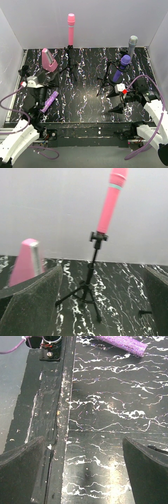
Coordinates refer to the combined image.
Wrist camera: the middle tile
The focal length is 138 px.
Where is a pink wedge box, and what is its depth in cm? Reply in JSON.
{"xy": [26, 261], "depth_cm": 40.7}
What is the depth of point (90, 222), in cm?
66.3
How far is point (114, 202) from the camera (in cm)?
39.9
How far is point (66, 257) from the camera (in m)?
0.720
